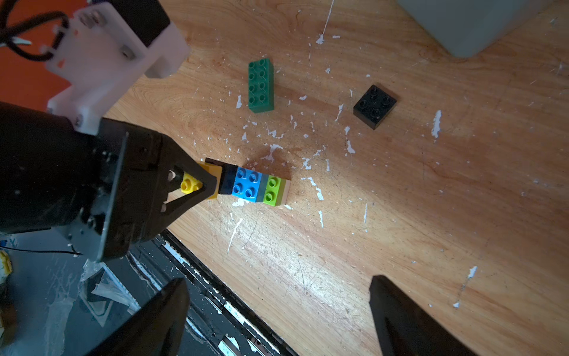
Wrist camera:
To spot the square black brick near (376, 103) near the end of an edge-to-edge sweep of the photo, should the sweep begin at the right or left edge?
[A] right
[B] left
[B] left
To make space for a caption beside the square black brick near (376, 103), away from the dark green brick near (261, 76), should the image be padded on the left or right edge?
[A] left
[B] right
[B] right
